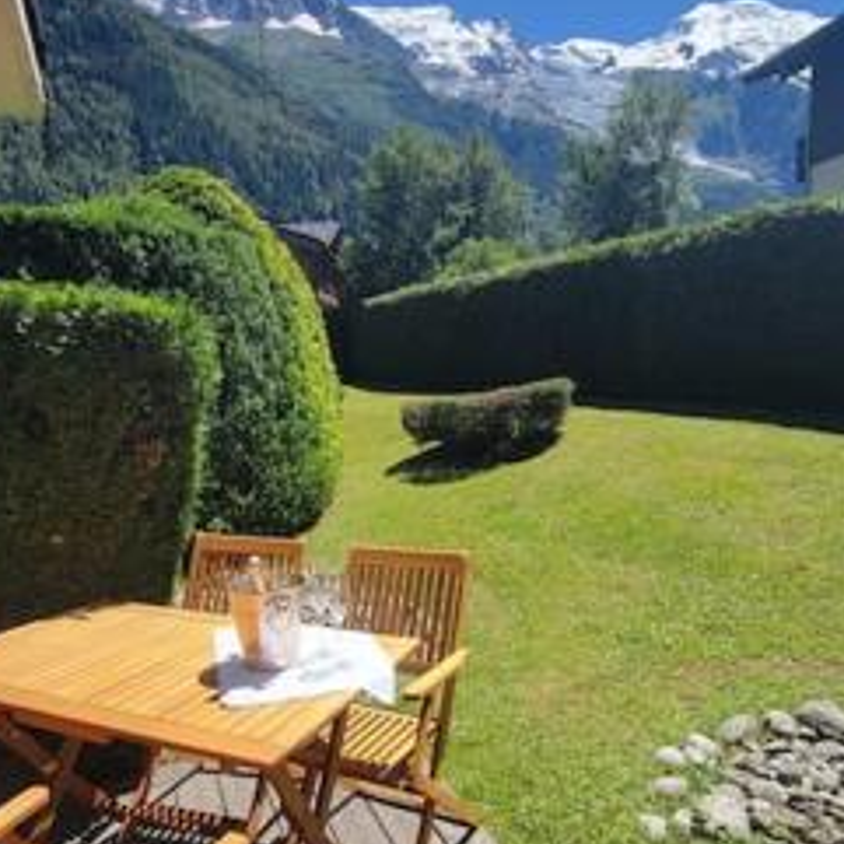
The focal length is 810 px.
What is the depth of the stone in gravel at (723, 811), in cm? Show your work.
Opposite edges: (697, 812), (748, 812)
Real size ≈ 22.6 cm
Size in pixels = 748 - 697 = 51 px
Distance from the camera = focal length · real size / size in pixels = 810 · 22.6 / 51 = 358.9 cm
